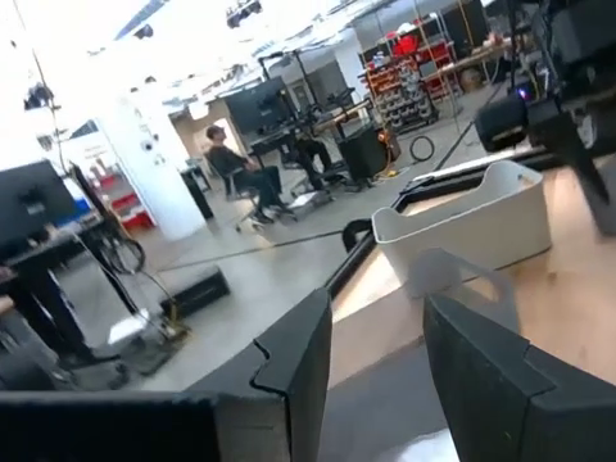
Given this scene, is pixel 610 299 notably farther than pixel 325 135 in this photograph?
No

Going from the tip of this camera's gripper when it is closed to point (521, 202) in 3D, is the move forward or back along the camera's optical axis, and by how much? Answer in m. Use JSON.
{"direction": "forward", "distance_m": 0.269}

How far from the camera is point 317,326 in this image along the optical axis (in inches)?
3.29

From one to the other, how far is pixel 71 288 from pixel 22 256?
1.233m

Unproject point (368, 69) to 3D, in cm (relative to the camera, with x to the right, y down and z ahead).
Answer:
(63.4, -166.4, 426.5)

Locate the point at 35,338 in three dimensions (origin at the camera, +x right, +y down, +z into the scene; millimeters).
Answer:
(-1968, 777, 3133)

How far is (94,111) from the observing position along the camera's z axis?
4.390 m

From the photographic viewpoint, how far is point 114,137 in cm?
450.1

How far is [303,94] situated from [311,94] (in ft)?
0.273

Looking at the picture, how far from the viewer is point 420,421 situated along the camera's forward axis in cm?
27.2

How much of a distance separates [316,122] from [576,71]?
13.519ft

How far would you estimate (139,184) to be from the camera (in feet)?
15.245

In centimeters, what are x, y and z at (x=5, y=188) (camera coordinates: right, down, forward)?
(-182.0, -25.9, 263.6)

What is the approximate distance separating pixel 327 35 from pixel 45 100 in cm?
283.7

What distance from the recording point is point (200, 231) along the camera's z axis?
5.011 meters

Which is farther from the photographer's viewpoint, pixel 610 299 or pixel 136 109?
pixel 136 109

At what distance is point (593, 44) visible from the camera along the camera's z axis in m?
0.262

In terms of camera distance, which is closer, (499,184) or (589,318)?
(589,318)

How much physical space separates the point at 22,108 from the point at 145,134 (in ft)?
3.517

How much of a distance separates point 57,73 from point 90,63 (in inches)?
12.37

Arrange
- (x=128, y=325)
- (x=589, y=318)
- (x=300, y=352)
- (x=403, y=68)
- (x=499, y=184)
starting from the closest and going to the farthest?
(x=300, y=352) < (x=589, y=318) < (x=499, y=184) < (x=128, y=325) < (x=403, y=68)

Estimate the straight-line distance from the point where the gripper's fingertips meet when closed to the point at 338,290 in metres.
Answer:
0.415

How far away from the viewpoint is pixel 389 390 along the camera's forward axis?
1.015 ft

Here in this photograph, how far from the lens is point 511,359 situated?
0.066 metres

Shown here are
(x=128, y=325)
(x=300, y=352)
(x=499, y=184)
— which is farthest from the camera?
(x=128, y=325)

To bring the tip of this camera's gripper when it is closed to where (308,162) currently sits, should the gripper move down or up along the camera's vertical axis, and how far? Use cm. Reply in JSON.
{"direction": "up", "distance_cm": 71.4}

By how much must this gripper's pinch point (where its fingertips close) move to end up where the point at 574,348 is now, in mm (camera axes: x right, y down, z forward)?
(155, 56, 147)
